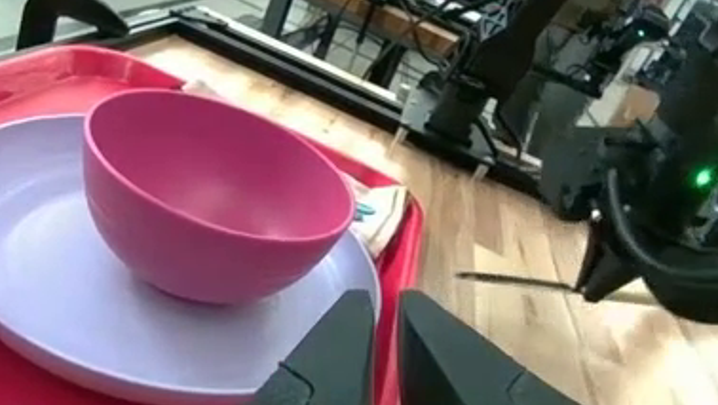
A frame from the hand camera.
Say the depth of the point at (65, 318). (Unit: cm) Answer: The point at (65, 318) sits about 30.3cm away.
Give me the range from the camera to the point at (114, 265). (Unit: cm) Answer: It's 35.0cm away.
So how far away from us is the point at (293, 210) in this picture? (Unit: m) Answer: 0.387m from the camera.
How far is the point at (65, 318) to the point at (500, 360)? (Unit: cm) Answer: ~28.2cm
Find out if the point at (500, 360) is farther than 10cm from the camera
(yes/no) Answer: no
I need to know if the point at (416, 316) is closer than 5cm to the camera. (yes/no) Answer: no
